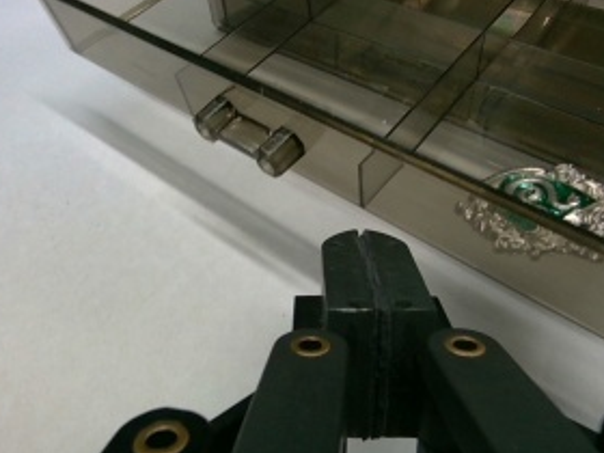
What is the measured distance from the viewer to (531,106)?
166mm

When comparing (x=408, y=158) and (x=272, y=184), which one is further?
(x=272, y=184)

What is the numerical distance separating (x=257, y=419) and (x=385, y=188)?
0.077 meters

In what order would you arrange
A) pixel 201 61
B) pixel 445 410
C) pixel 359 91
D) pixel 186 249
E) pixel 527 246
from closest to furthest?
pixel 445 410, pixel 527 246, pixel 201 61, pixel 186 249, pixel 359 91

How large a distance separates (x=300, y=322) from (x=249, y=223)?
8.7 cm

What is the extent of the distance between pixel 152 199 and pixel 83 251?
0.030m

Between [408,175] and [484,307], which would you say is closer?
[408,175]

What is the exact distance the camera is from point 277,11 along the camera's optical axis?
0.219 metres

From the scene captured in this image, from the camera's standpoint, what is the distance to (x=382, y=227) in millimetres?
162

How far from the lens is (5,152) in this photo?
0.202 metres

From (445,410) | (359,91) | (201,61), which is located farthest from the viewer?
(359,91)

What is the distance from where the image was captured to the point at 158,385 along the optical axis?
130 mm

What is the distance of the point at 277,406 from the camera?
2.23 inches

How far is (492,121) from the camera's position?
18.0cm

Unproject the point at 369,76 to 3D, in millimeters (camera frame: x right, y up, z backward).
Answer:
(30, 66, -206)

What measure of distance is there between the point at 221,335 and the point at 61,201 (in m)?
0.089

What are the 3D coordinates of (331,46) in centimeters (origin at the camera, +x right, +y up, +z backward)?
(1.3, 8.0, -21.0)

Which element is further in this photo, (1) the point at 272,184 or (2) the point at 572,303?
(1) the point at 272,184

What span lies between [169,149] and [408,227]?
114mm

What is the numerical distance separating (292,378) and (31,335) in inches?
4.52

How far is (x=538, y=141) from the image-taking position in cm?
17.2

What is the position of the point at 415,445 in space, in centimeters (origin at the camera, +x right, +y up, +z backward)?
(2.8, -5.3, -11.1)

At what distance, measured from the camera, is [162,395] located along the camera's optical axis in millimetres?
128
